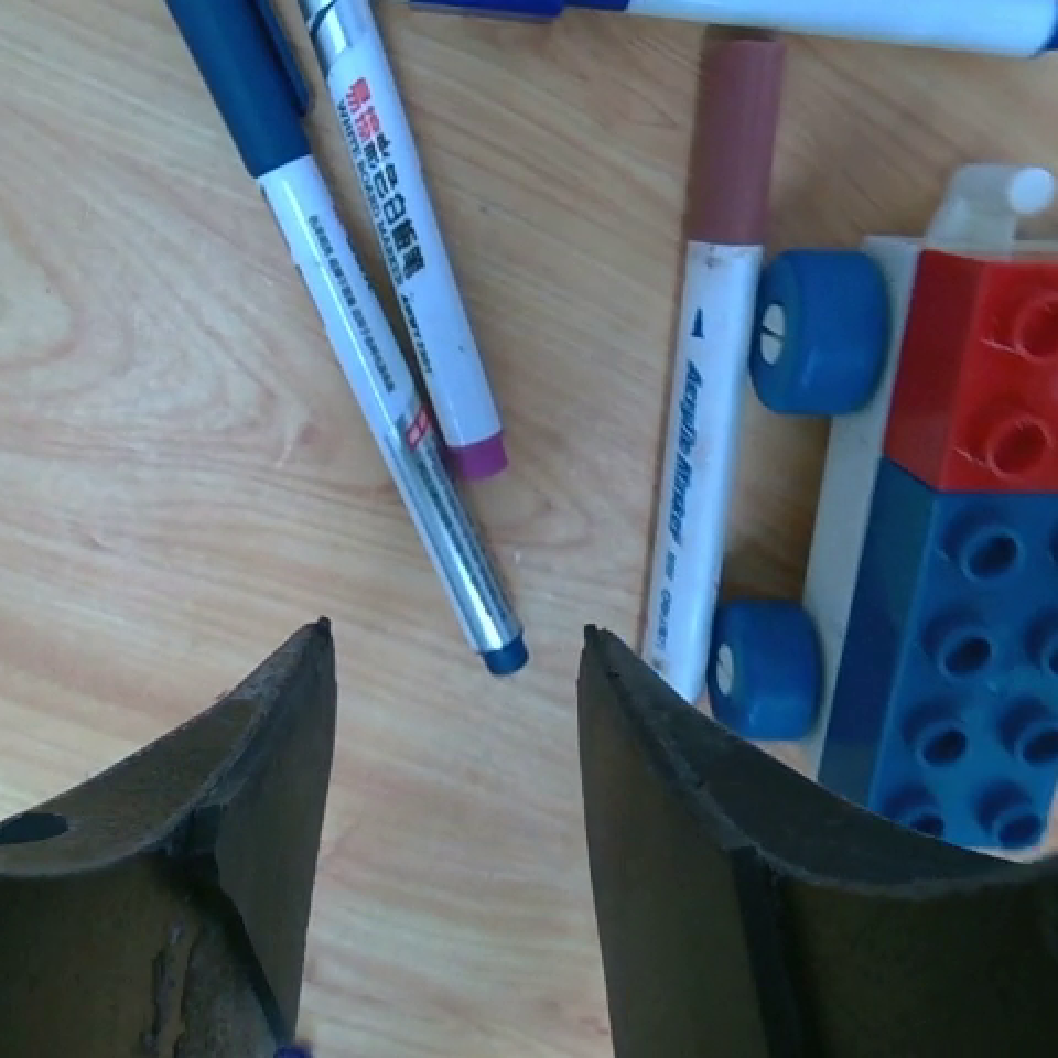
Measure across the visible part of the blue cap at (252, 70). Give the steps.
Actual size ~ 1.4 cm
Endpoints: (211, 91), (292, 51)
Size in the image = sqrt((292 - 211)**2 + (91 - 51)**2) = 90 px
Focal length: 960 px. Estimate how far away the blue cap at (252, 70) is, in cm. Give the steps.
Depth = focal length * actual size / size in the image = 960 * 1.4 / 90 = 14.9 cm
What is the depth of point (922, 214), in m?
0.165
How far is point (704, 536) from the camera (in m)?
0.174
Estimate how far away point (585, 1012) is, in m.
0.233
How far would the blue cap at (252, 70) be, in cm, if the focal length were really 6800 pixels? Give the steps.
Depth = focal length * actual size / size in the image = 6800 * 1.4 / 90 = 105.8 cm
